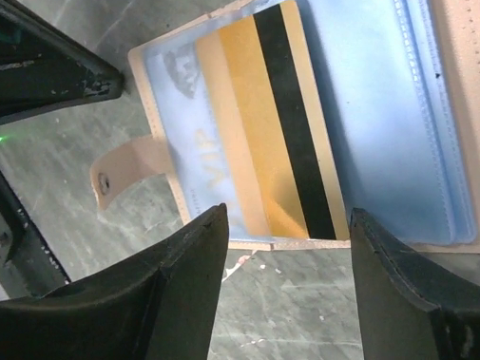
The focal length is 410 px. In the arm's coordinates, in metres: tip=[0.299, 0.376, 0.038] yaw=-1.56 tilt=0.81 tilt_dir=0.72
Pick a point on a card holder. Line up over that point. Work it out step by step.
Card holder: pixel (380, 33)
Spot straight below the gripper: (306, 205)
Error right in the picture ≈ 0.026 m
Error up in the picture ≈ 0.063 m
Picture right, in the arm's axes = (cos(yaw), sin(yaw)) = (cos(-1.56), sin(-1.56)) = (0.011, -1.000)
Picture up, in the arm's axes = (-sin(yaw), cos(yaw)) = (1.000, 0.011)
Move = error right × picture right + error up × picture up = 0.026 × (0.011, -1.000) + 0.063 × (1.000, 0.011) = (0.063, -0.025) m
Target = tip + move = (0.299, 0.376) + (0.063, -0.025) = (0.362, 0.351) m
Distance to move = √(0.063² + (-0.025)²) = 0.068 m
Lined up already (within 0.02 m)? 0.068 ≥ 0.02, so no
